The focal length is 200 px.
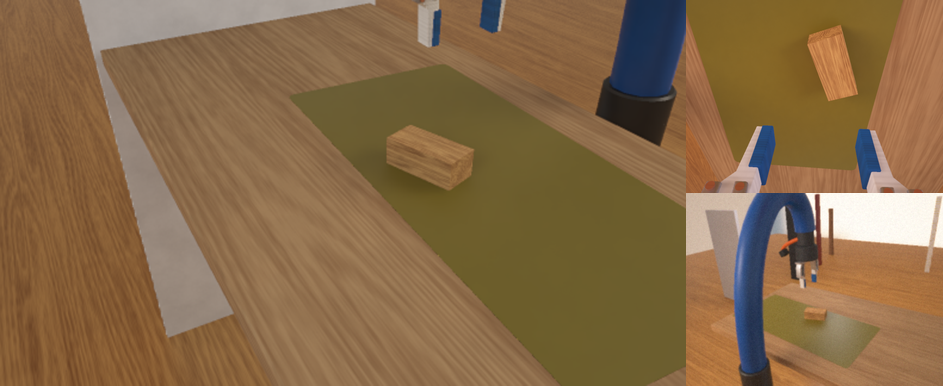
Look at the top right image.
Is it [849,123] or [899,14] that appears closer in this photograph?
[899,14]

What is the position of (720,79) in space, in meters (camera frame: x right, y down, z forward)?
(-0.142, -0.026, 0.301)

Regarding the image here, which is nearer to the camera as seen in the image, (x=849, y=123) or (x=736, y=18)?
(x=736, y=18)

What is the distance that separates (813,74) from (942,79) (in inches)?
7.19

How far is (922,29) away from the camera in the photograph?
24.2cm

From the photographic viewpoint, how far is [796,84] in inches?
11.76

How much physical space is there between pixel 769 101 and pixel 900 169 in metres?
0.301

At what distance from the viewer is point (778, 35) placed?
10.07 inches

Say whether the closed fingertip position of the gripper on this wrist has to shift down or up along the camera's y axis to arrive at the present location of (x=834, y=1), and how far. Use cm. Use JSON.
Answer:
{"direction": "up", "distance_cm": 13.9}

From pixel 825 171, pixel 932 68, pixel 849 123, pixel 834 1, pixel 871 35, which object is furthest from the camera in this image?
pixel 825 171

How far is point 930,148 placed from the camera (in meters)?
0.370

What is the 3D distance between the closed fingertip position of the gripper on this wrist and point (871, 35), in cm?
16.5

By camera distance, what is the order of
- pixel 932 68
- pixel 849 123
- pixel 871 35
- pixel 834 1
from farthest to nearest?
pixel 849 123
pixel 932 68
pixel 871 35
pixel 834 1

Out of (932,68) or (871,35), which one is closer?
(871,35)

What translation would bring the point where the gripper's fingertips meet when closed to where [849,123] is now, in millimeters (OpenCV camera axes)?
(59, 17, 197)

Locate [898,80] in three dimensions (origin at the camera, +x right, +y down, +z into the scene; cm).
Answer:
(12.1, -2.3, 28.7)

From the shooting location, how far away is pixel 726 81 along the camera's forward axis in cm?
30.3

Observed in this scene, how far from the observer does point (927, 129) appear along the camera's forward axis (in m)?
0.341

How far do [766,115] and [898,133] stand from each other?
23.3 centimetres

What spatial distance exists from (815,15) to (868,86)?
12.6 cm

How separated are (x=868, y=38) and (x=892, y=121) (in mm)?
156

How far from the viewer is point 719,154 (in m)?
0.416

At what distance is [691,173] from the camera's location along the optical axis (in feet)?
5.658

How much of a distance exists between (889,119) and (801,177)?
0.796ft

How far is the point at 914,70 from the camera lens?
10.85 inches

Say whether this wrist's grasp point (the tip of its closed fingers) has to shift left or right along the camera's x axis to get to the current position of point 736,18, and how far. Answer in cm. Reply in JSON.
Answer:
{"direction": "left", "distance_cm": 9.7}

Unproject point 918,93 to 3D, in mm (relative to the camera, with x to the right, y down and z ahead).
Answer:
(155, -5, 298)
